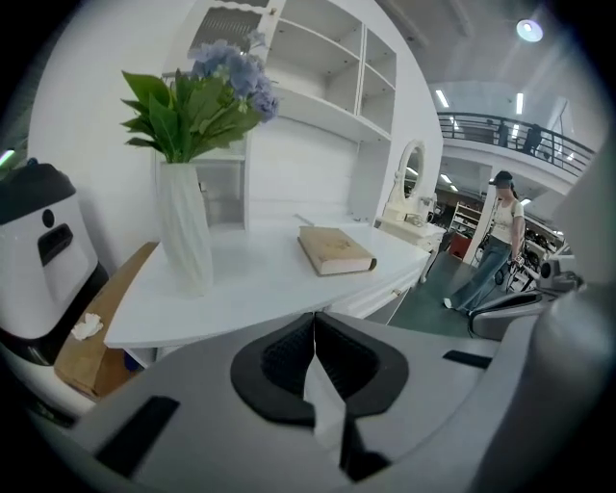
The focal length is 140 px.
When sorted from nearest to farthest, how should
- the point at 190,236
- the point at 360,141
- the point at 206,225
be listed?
the point at 190,236, the point at 206,225, the point at 360,141

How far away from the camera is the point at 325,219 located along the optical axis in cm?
77.5

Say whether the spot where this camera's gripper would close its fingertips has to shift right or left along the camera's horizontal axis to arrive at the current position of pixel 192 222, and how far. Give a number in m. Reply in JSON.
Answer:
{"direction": "left", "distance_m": 0.168}

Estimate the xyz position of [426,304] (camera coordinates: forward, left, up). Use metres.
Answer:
(1.248, -1.261, -0.647)

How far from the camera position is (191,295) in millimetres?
202

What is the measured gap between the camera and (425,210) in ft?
5.13

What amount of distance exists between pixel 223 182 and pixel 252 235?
0.31m

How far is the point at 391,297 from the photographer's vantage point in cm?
46.1

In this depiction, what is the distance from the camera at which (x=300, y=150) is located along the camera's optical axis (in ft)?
2.16

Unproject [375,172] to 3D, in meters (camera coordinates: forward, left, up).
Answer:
(0.746, -0.382, 0.414)

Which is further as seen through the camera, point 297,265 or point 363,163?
point 363,163

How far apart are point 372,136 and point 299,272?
79.1 cm

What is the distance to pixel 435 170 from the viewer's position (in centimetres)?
154.6

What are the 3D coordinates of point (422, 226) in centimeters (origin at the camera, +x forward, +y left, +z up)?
(112.0, -101.8, 16.2)

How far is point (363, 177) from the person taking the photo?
82.4 cm

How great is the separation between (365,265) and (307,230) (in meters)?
0.20

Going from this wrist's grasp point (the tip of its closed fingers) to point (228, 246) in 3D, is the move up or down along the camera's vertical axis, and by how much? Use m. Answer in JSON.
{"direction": "up", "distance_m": 0.050}

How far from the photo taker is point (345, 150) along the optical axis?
0.78 m

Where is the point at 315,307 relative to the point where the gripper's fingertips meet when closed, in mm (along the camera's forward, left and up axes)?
(133, -2, -57)

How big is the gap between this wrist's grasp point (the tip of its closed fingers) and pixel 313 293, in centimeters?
16.2

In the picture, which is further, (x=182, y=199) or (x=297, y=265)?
(x=297, y=265)

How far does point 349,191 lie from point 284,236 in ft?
2.14

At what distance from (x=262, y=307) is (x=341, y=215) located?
2.616 ft

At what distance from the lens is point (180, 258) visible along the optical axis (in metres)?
0.17

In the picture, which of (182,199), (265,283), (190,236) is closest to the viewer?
(182,199)

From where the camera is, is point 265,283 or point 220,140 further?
point 265,283

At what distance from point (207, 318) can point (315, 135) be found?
2.794 ft
